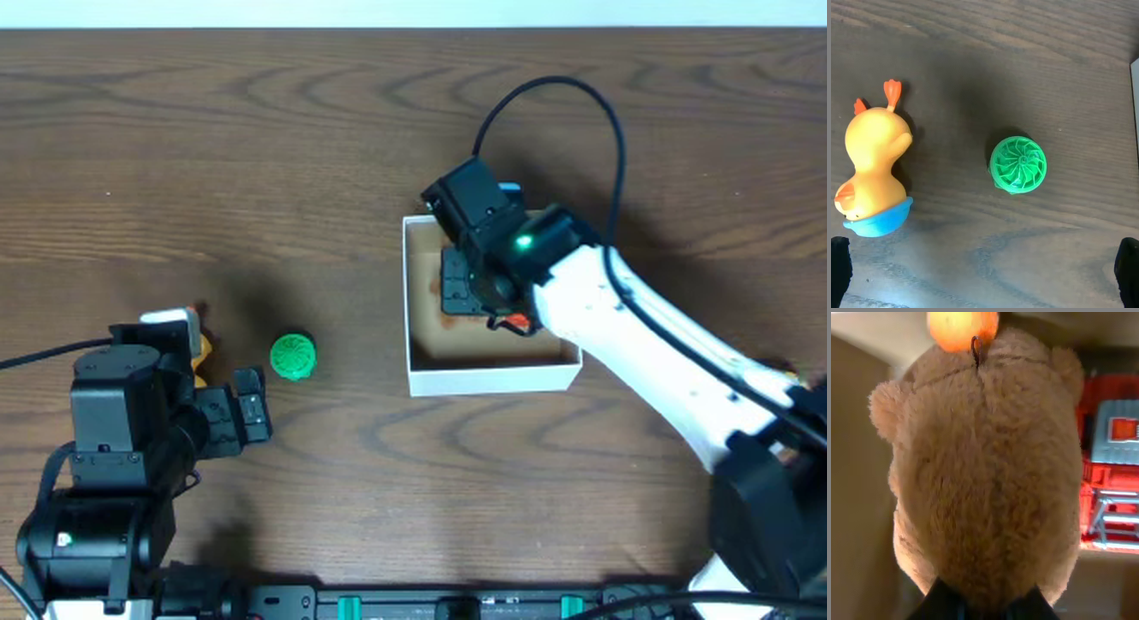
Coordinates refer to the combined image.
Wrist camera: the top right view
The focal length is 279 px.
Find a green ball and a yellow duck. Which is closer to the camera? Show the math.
Green ball: at (1018, 162), depth ~ 24.3 cm
Yellow duck: at (875, 171), depth ~ 21.5 cm
Depths: 21.5 < 24.3
Closer: yellow duck
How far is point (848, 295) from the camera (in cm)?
22.8
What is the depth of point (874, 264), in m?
0.24
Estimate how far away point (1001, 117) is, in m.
0.28
